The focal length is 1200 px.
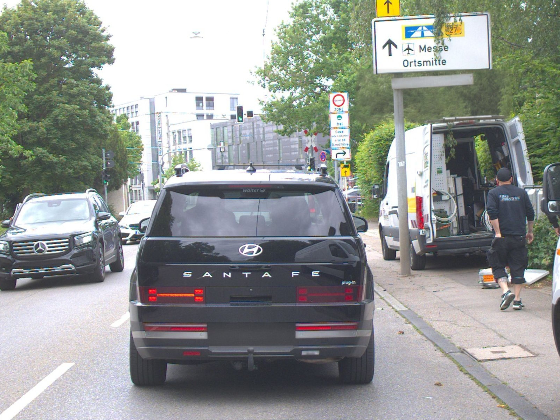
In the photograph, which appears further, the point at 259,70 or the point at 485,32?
the point at 259,70

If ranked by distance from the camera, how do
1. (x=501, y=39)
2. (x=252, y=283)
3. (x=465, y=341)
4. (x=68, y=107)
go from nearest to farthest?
(x=252, y=283), (x=465, y=341), (x=501, y=39), (x=68, y=107)

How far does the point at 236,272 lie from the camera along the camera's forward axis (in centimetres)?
828

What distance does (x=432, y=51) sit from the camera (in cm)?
2045

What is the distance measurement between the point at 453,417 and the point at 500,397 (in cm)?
83

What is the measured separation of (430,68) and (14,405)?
13.3 metres

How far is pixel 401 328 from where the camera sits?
13.6 m

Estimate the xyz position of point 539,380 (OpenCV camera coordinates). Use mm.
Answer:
(2050, 1340, 9469)

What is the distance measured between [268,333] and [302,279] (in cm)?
45

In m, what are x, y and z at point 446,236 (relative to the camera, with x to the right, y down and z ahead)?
(2.76, 0.44, 19.88)

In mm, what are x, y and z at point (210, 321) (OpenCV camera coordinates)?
(-488, 777, 8408)

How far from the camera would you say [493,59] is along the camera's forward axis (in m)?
20.3

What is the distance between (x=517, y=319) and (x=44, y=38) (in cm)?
5124

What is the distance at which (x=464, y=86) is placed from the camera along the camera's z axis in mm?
20383

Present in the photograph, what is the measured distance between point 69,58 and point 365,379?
50332 millimetres

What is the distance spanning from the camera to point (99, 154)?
57.6 m

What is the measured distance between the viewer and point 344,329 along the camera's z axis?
8373mm

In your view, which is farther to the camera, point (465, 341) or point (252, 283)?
point (465, 341)

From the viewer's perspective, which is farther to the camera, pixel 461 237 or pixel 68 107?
pixel 68 107

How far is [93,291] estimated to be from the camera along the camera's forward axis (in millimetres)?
19181

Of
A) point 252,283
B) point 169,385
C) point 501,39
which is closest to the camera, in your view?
point 252,283

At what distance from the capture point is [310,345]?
27.4 ft

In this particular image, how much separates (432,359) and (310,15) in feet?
164
